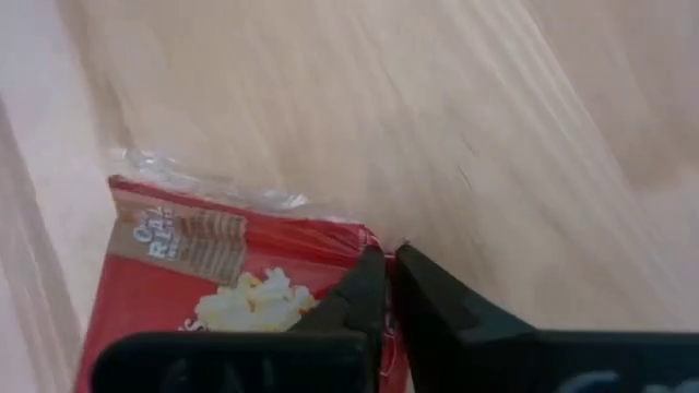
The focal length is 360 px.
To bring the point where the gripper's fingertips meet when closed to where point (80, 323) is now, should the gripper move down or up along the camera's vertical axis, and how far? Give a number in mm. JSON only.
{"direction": "down", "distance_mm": 24}

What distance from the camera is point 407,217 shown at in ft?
0.327

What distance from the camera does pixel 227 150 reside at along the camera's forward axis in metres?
0.109

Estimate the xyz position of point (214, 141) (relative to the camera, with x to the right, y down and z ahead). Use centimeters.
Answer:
(-4.3, -1.8, 11.0)

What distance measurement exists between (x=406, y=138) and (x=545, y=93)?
0.039m

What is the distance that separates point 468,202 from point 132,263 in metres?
0.104

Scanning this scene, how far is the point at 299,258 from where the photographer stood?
103 millimetres

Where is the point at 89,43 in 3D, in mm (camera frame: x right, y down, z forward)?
(-89, -53, 118)

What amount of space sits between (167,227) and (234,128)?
0.037 meters

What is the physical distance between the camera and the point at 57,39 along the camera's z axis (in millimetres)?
120

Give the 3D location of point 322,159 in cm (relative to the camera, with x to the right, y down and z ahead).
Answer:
(-0.8, -1.1, 10.4)

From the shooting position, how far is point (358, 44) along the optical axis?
4.05 inches

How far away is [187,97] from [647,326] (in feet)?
0.476

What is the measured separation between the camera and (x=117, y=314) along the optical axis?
0.109 metres

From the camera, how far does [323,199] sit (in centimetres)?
10.4

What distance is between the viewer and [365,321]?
6.1 centimetres

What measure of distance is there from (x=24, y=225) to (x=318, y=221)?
10.6cm

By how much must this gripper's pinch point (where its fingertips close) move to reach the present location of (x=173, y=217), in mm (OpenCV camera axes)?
(-66, -12, 0)

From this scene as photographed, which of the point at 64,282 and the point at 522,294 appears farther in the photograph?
the point at 64,282

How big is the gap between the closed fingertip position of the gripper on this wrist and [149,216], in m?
0.076

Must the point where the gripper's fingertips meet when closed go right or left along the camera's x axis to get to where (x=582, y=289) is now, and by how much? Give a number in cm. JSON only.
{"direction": "right", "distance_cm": 5.0}

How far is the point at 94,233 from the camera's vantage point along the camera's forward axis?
11.6 centimetres

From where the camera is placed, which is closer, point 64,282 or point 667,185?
point 667,185

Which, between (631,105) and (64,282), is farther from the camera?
(64,282)
